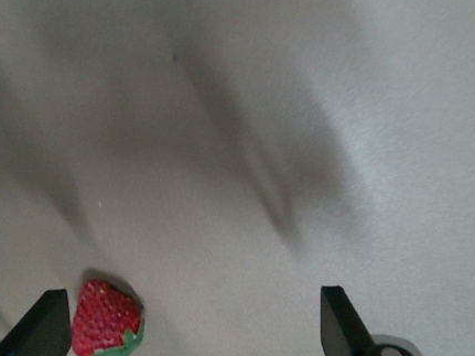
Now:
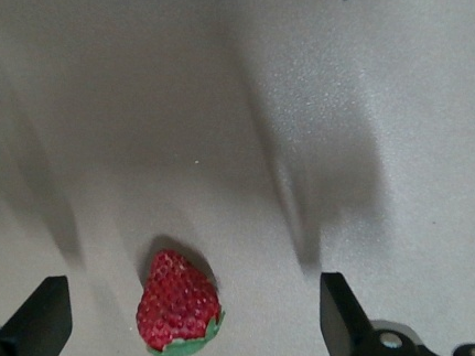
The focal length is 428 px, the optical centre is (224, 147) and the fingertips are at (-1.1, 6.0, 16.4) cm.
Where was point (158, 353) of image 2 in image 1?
out of view
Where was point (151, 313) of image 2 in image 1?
[77, 331]
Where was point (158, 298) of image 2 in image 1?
[81, 318]
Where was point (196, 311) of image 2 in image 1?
[112, 325]
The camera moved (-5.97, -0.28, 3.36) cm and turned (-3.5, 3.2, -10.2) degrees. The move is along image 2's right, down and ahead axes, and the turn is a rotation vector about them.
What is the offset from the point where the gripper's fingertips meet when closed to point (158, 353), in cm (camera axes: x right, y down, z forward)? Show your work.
In image 1: out of view, so can't triangulate
Depth by eye ~ 14.7 cm
Right of the camera = (x - centre x) * depth / focal length = (158 - 224) * 14.7 / 428 = -2.3 cm
Down from the camera = (y - centre y) * depth / focal length = (353 - 147) * 14.7 / 428 = 7.1 cm
Offset = (right, down, depth) - fingertips = (-2.3, 7.1, 14.7) - (-1.1, 6.0, 16.4) = (-1.2, 1.1, -1.7) cm
Would closing now pinch that exact spot? yes
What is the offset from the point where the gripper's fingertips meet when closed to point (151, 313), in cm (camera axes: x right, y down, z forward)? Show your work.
In image 1: (77, 331)
Lens distortion: small
Corrected for the turn = (77, 331) rotated by (3.5, -3.2, 10.2) degrees = (25, 274)
Parallax in x = 25 - 151 = -126 px
Pixels from centre = 25 - 224 = -199 px
Depth = (focal length * move right - pixels from centre * move ahead) / parallax = (428 * (-5.97) - (-199) * 3.36) / (-126) = (-2555.16 - (-668.64)) / (-126) = -1886.52 / (-126) = 15.0 cm
Right of the camera = (x - centre x) * depth / focal length = (151 - 224) * 15.0 / 428 = -2.6 cm
Down from the camera = (y - centre y) * depth / focal length = (313 - 147) * 15.0 / 428 = 5.8 cm
Offset = (right, down, depth) - fingertips = (-2.6, 5.8, 15.0) - (-1.1, 6.0, 16.4) = (-1.5, -0.2, -1.4) cm
Would closing now pinch that exact spot? yes
